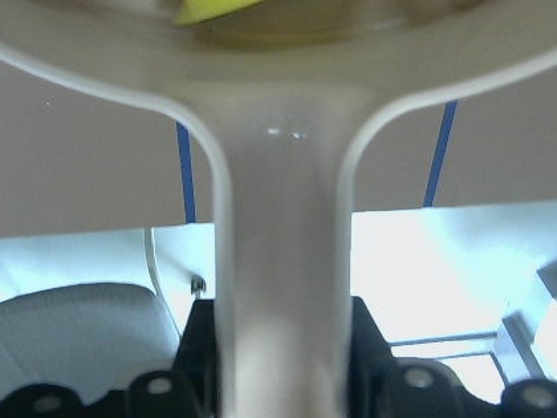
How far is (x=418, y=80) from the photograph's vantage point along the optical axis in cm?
14.8

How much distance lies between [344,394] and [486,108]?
1.581ft

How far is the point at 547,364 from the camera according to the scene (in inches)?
79.62

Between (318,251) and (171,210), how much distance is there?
1.537 feet

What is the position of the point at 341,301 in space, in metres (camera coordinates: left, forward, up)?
(-0.014, 0.139, -0.020)

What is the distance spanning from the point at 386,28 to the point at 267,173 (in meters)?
0.075

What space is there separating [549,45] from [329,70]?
52 millimetres

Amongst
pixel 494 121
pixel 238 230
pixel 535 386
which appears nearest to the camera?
pixel 535 386

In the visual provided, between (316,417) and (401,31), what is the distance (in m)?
0.111

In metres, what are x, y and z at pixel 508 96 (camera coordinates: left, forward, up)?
(-0.205, 0.566, 0.101)

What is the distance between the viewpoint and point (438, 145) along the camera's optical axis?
59.0cm

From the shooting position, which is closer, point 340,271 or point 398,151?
point 340,271

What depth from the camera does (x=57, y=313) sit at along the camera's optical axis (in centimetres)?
127.5

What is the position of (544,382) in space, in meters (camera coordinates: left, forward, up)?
(-0.046, 0.112, -0.030)

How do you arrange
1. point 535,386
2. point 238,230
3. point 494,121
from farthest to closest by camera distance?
point 494,121 → point 238,230 → point 535,386

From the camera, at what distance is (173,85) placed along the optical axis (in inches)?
5.84

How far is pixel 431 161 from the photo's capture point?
60.2 centimetres

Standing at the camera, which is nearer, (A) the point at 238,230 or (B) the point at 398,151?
(A) the point at 238,230

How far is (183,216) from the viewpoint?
1.968 ft

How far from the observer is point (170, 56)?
175 millimetres

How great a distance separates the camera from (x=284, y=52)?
18.0 centimetres

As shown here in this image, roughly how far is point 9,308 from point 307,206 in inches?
50.61
